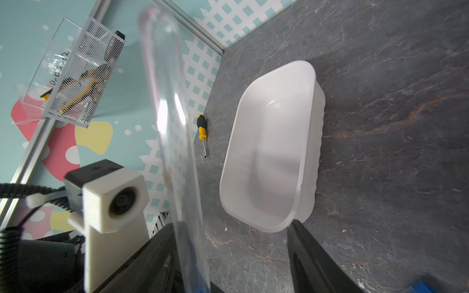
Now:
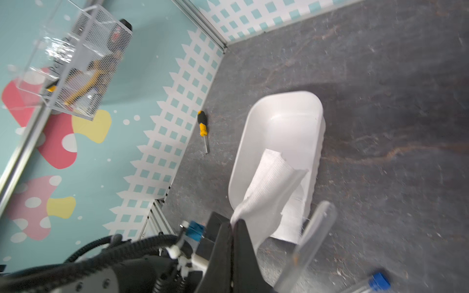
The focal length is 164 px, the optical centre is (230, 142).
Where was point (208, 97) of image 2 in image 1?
[208, 102]
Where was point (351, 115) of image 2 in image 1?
[356, 80]
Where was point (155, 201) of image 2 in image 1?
[160, 214]
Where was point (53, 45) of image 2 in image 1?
[54, 60]
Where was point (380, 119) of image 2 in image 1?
[393, 75]
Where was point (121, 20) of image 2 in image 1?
[115, 32]
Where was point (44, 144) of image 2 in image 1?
[48, 156]
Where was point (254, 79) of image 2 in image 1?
[249, 73]
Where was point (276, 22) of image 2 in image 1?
[268, 15]
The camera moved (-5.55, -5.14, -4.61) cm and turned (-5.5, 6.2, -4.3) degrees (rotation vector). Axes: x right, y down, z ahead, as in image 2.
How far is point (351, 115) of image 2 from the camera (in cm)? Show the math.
Match in image 1: (356, 80)
Lens distortion: small, but non-square pixels can throw off triangulation
Depth by eye ≈ 30.4 cm
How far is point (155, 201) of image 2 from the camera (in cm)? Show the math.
Match in image 1: (160, 214)
Lens distortion: small
With the camera's turn undone = (160, 214) rotated by (5.5, -6.2, 4.3) degrees = (136, 193)
Parallax in x = 136 − 155 = -19 px
Pixels from centre = 136 − 230 = -94 px
Depth = (focal length × move right − pixels from centre × move ahead) ÷ parallax = (164 × (-5.55) − (-94) × (-4.61)) ÷ (-19) = (-910.2 − 433.34) ÷ (-19) = -1343.54 ÷ (-19) = 70.7 cm
